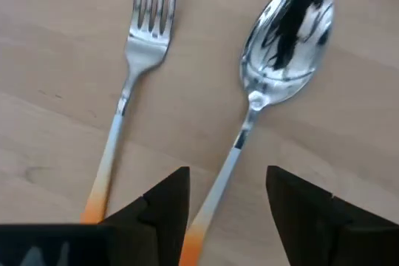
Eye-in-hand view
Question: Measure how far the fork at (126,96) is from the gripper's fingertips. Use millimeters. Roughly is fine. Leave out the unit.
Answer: 77

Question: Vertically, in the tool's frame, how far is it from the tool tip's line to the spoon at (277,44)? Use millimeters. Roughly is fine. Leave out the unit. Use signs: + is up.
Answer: 56

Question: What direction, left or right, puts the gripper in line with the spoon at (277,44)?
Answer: right

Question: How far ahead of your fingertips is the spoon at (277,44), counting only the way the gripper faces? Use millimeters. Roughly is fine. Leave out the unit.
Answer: 36

